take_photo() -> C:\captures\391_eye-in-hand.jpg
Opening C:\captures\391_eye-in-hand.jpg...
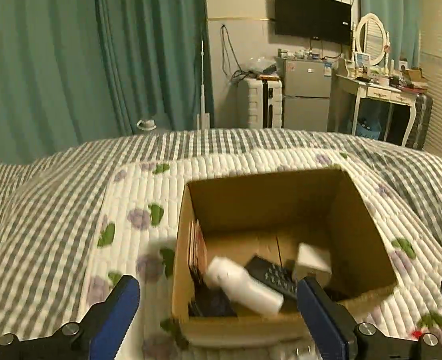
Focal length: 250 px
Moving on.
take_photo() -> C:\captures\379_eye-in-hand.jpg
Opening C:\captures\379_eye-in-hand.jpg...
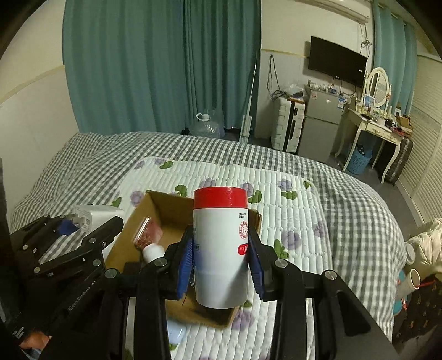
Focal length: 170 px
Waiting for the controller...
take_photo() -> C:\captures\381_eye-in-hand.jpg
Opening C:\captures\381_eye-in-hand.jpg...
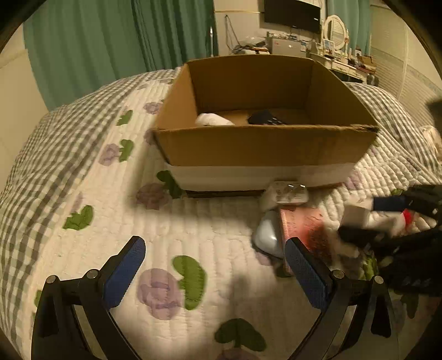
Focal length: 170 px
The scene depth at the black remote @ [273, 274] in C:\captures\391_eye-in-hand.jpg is 29.0 cm.
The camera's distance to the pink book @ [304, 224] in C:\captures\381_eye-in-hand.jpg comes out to 15.1 cm.
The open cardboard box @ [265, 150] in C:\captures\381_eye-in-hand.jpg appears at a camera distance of 12.8 cm.
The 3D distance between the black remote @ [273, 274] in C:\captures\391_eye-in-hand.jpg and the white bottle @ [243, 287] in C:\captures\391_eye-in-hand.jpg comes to 5.2 cm.
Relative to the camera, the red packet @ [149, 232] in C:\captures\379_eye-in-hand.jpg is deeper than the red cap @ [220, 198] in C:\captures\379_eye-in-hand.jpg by 22.0 cm.
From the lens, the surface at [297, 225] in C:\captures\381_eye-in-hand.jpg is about 14.8 cm away.
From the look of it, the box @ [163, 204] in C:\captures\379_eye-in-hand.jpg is 32.9 cm from the camera.
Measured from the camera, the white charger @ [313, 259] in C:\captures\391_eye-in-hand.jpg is 28.2 cm away.
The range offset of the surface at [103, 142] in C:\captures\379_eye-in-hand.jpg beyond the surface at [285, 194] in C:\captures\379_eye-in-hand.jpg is 22.8 cm.
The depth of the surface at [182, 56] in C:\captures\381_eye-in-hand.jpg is 158.7 cm.
